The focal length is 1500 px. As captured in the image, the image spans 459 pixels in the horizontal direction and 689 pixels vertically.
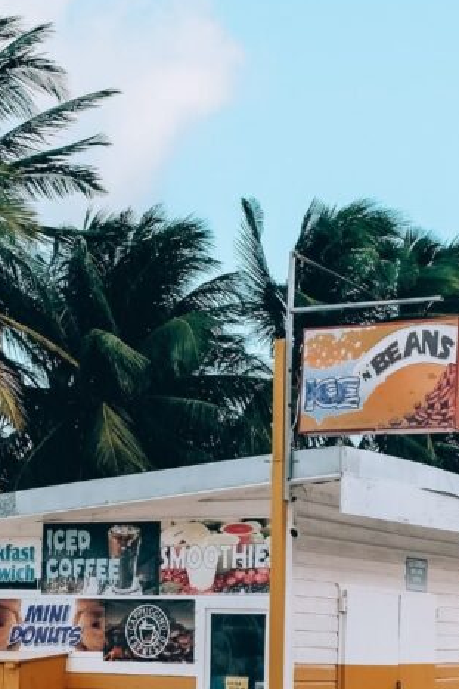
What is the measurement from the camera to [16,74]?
85.2ft

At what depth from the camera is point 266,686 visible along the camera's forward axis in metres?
10.9

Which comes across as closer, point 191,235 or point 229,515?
point 229,515

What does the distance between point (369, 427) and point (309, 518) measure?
4.74ft

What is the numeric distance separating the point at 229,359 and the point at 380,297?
13.7 feet

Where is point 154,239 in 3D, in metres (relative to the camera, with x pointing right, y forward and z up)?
(-1.42, 28.35, 1.95)

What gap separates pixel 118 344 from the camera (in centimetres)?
2587

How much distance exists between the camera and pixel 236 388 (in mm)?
28208

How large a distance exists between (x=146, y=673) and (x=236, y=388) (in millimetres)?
16766

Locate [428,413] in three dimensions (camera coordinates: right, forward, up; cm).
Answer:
(132, 1001, -46)

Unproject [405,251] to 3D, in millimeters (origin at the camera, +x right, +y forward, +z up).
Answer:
(3979, 34784, 2087)

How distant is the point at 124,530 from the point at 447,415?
10.2 feet

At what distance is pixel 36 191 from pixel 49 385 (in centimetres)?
346

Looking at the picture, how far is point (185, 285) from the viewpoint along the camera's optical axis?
94.2 feet

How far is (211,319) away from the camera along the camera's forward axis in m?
27.8

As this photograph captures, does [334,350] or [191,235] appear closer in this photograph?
[334,350]

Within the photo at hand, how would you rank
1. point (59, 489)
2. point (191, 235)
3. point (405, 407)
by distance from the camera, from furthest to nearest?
point (191, 235), point (59, 489), point (405, 407)

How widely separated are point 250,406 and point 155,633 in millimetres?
16634

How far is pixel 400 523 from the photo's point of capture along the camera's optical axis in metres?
11.7

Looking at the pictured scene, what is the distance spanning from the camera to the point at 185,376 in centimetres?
2756

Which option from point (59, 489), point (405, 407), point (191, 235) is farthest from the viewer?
point (191, 235)

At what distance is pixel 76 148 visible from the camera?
26520 millimetres
